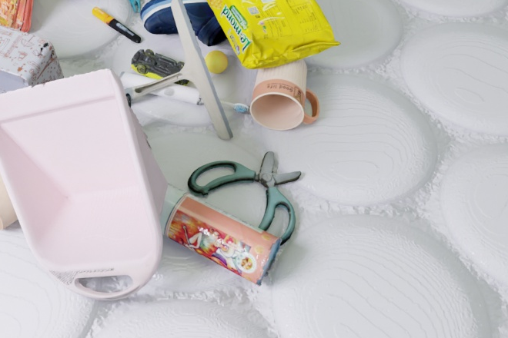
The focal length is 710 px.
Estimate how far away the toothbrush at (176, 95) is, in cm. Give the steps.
Edge pixels: (119, 78), (249, 109)
True size across the view ≈ 21.9 cm
Size in pixels = √((249 − 119)² + (109 − 78)²) = 134 px
Depth = focal length × true size / size in pixels = 710 × 21.9 / 134 = 116.0 cm
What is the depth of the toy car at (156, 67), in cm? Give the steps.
Edge pixels: (131, 59), (188, 81)
True size across the view ≈ 10.4 cm
Size in pixels = √((188 − 131)² + (81 − 59)²) = 61 px
Depth = focal length × true size / size in pixels = 710 × 10.4 / 61 = 121.0 cm
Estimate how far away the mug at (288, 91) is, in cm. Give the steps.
Edge pixels: (286, 64), (286, 130)
True size across the view ≈ 10.7 cm
Size in pixels = 130 − 64 = 66 px
Depth = focal length × true size / size in pixels = 710 × 10.7 / 66 = 115.1 cm
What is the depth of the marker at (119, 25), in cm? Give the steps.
Edge pixels: (92, 8), (141, 42)
True size across the view ≈ 10.8 cm
Size in pixels = √((141 − 92)² + (42 − 8)²) = 60 px
Depth = focal length × true size / size in pixels = 710 × 10.8 / 60 = 127.8 cm
